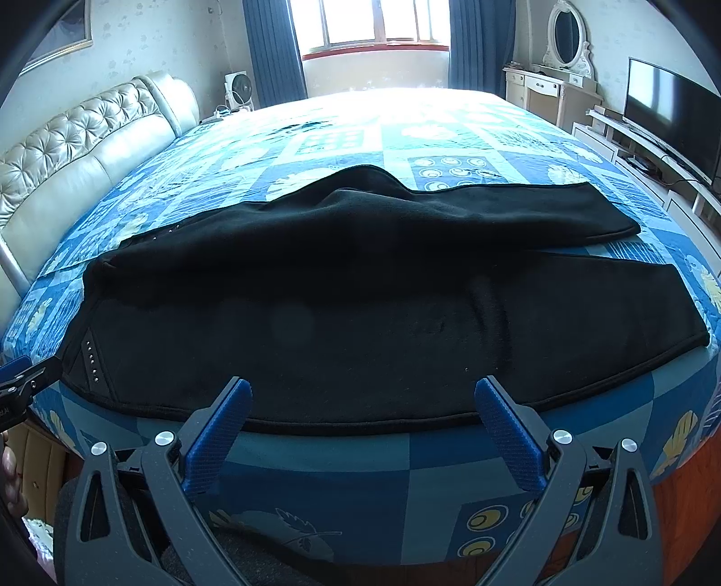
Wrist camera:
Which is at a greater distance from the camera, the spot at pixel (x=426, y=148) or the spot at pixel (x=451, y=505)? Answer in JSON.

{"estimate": "spot at pixel (x=426, y=148)"}

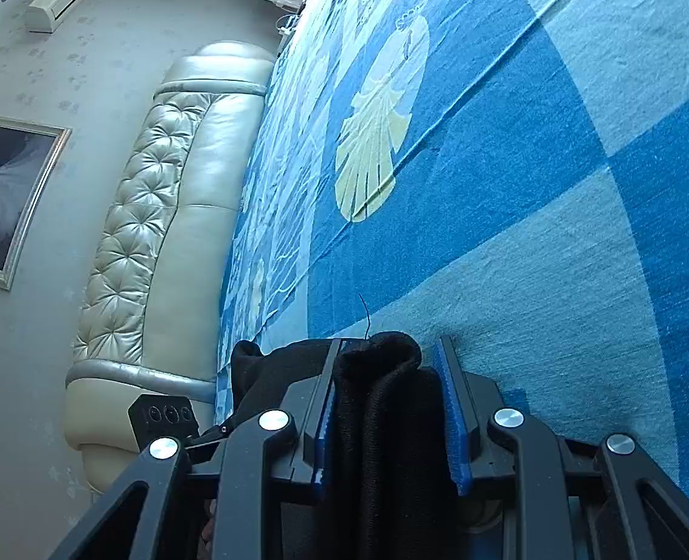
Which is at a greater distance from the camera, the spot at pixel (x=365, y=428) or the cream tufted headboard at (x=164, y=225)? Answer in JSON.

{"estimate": "cream tufted headboard at (x=164, y=225)"}

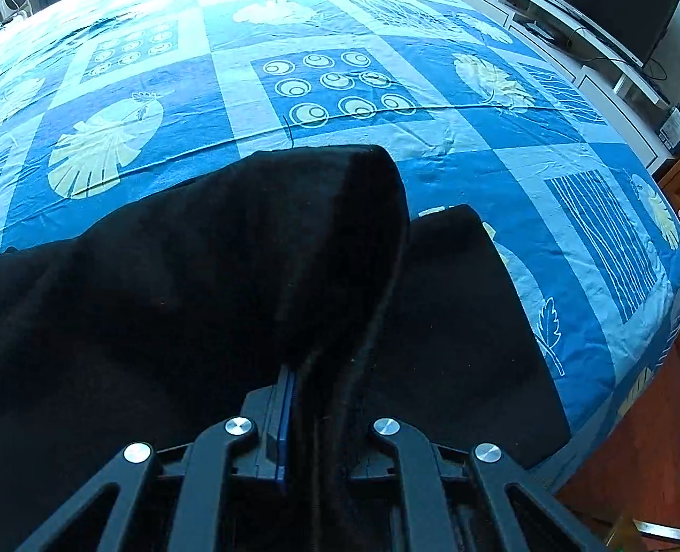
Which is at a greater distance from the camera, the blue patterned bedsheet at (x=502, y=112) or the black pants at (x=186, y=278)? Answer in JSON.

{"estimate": "blue patterned bedsheet"}

